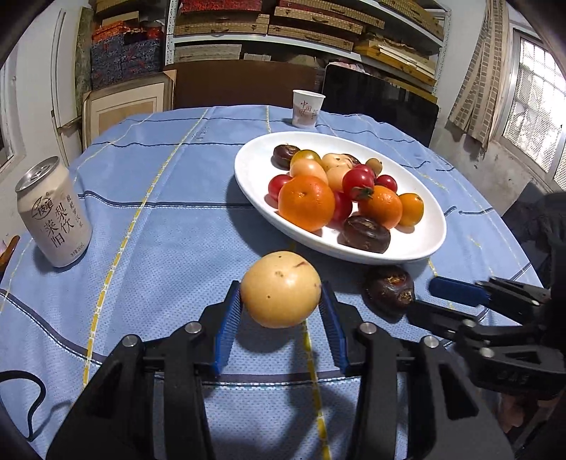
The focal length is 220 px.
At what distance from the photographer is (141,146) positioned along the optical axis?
0.981 feet

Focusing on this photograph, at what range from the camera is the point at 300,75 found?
103.5cm

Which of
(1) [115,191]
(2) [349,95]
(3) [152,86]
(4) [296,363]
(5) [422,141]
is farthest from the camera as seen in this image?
(5) [422,141]

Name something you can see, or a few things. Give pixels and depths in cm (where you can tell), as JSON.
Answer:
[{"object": "dark brown fruit", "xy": [389, 288], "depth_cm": 14.5}, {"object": "paper cup", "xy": [307, 108], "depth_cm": 40.8}, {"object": "drink can", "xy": [53, 212]}, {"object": "round yellow fruit", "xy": [281, 289], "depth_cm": 9.9}, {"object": "white plate", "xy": [255, 166], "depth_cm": 23.9}]

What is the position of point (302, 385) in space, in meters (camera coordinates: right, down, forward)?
(0.014, 0.093, 0.109)

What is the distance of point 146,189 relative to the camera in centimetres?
22.0

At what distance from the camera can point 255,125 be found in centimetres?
42.3

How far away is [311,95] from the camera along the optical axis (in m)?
0.39

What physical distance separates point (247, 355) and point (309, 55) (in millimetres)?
1508

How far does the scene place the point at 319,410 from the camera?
0.321 feet

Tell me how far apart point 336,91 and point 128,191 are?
1.26m

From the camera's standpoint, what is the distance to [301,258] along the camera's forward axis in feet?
0.37

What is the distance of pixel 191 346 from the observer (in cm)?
6.8

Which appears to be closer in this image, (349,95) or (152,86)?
(152,86)

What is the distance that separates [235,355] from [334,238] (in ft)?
0.41

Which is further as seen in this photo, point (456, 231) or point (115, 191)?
point (456, 231)

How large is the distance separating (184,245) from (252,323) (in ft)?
0.29

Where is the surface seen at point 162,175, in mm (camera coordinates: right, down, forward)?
(-151, -75, 245)
